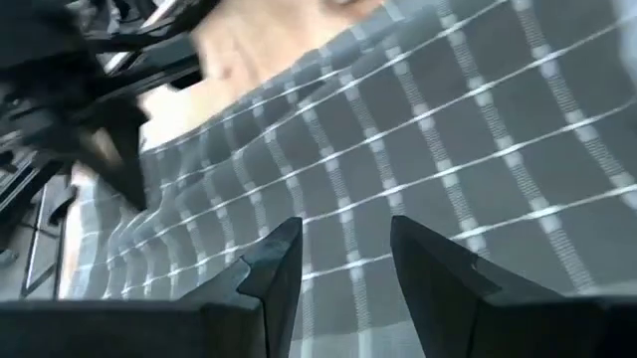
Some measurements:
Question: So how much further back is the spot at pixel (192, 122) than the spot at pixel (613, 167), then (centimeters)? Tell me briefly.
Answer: Around 20.4 centimeters deeper.

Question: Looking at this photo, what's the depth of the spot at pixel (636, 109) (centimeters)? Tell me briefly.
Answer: 14.1 centimeters from the camera.

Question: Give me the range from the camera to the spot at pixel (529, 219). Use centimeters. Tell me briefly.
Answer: Close to 14.7 centimeters.

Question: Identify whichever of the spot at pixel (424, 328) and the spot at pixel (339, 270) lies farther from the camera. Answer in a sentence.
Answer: It would be the spot at pixel (339, 270).

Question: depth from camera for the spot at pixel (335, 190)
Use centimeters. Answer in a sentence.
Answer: It's roughly 20.9 centimeters from the lens.

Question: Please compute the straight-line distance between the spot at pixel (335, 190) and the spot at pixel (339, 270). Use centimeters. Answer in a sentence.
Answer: The distance is about 5.1 centimeters.

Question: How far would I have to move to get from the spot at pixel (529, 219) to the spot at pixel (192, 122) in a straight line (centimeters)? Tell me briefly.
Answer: 31.1 centimeters or so.

